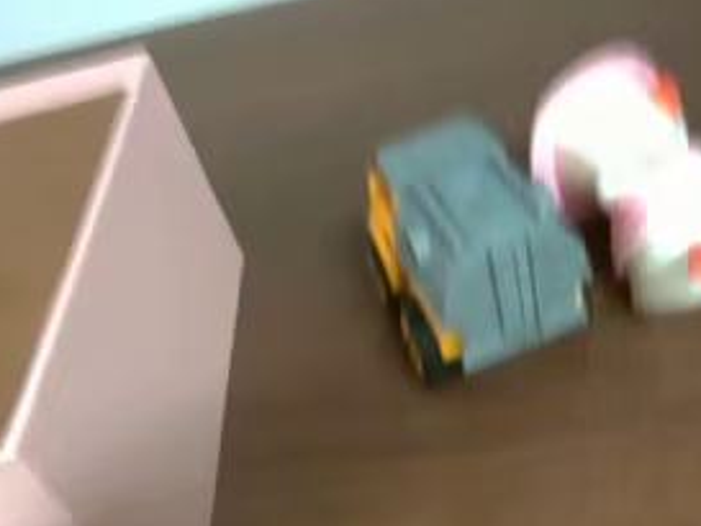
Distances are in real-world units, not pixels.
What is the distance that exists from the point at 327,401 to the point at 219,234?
0.092 m

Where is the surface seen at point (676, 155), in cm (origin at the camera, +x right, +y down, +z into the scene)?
(11.5, -3.8, 29.1)

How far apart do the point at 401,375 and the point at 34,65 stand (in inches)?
17.37

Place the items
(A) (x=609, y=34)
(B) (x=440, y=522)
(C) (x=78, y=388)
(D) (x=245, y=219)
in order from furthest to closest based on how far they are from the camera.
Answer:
(A) (x=609, y=34) → (D) (x=245, y=219) → (B) (x=440, y=522) → (C) (x=78, y=388)

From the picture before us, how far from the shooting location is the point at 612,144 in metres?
0.309

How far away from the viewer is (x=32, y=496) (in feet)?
0.629

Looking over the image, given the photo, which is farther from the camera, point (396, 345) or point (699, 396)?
point (396, 345)

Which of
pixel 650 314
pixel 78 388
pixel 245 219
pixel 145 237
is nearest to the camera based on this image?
pixel 78 388

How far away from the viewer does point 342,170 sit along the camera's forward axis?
1.374 feet

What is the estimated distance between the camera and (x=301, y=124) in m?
0.462

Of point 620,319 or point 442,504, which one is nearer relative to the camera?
point 442,504

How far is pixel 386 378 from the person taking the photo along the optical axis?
1.010 ft

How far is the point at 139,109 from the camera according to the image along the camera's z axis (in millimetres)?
299

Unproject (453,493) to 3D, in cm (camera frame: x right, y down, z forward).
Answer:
(3.3, 7.5, 26.4)

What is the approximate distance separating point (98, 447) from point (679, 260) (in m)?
0.190

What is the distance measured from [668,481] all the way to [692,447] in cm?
1.5

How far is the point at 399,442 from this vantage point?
0.284 m

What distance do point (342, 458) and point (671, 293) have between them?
12.8 centimetres

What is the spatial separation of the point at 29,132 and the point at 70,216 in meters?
0.041

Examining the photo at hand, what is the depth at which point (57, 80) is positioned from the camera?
0.327 metres

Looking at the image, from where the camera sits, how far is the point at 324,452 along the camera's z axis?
289mm

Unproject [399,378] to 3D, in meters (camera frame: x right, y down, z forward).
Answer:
(0.018, 0.043, 0.306)
